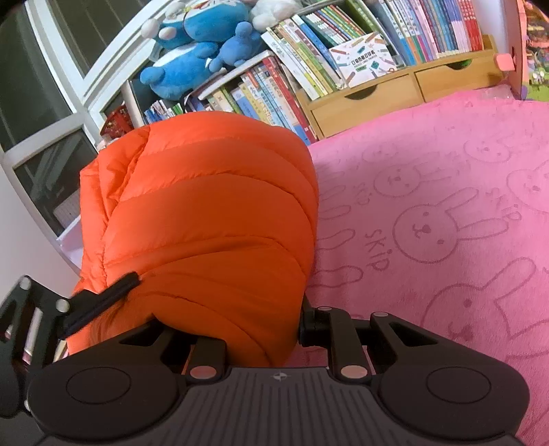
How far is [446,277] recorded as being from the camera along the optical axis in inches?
6.09

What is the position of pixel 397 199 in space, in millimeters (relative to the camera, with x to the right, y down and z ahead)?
(124, -41, 252)

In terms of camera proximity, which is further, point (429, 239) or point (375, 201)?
point (375, 201)

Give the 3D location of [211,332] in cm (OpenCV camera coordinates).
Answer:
(-2.2, 3.0, 7.6)

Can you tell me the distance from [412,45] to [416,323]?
53.3 cm

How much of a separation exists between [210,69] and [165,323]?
1.978ft

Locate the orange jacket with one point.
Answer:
(206, 223)

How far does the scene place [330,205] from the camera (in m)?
0.311

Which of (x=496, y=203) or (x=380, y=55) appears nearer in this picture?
(x=496, y=203)

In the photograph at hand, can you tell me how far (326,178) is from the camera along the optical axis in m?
0.377

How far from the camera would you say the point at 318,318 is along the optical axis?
0.322ft

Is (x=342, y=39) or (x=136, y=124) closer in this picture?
(x=342, y=39)

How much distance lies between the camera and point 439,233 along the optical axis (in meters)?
0.188

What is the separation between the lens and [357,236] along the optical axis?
0.791ft

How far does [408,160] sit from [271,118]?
36.0cm

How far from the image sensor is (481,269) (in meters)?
0.141

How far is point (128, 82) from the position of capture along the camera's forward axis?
0.468 meters

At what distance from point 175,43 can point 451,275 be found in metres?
0.685
